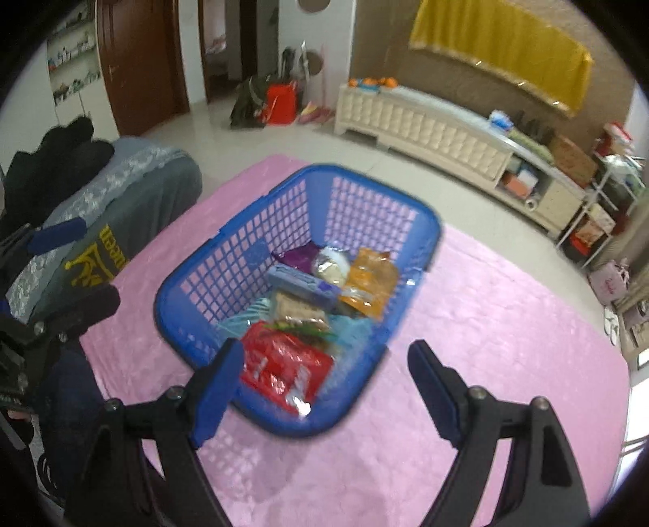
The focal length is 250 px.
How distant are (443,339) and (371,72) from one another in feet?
6.294

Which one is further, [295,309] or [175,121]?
[175,121]

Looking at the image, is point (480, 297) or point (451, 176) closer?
point (480, 297)

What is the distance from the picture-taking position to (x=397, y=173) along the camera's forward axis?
4.255 ft

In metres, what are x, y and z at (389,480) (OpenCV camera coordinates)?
(0.070, 0.226, 0.197)

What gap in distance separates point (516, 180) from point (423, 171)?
605 millimetres

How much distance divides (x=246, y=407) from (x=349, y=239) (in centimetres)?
26.5

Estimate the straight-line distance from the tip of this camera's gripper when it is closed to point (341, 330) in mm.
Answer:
103

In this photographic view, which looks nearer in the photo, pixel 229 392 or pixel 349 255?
pixel 229 392

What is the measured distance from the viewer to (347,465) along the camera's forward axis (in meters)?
0.208

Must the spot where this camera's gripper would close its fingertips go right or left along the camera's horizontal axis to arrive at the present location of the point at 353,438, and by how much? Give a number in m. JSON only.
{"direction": "right", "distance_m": 0.030}

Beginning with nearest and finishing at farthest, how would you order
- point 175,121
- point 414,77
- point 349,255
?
1. point 349,255
2. point 414,77
3. point 175,121

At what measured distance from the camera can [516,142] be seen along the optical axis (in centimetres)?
94.0

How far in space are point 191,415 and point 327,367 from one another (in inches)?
6.13

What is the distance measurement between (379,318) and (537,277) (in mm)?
1236

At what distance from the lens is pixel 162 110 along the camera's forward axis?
1794mm

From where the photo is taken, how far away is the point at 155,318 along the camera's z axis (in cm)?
16.2

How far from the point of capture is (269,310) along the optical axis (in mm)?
247

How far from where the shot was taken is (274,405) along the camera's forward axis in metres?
0.182

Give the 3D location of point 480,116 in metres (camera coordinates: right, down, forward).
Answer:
(1.024, -1.057, 1.155)

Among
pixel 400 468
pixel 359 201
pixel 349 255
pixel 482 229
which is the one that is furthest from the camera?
pixel 482 229

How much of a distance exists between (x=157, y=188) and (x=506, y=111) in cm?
191.0

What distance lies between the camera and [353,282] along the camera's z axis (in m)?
0.281

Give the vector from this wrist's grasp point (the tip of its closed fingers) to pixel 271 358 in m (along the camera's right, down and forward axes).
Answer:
(-0.047, 0.034, 0.070)

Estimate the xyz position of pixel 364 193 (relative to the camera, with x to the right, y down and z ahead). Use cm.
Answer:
(4.6, -10.0, 28.7)

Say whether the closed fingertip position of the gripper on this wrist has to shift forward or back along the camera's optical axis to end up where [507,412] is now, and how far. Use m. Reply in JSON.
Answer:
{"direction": "back", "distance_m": 0.071}

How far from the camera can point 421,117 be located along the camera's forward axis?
1161 mm
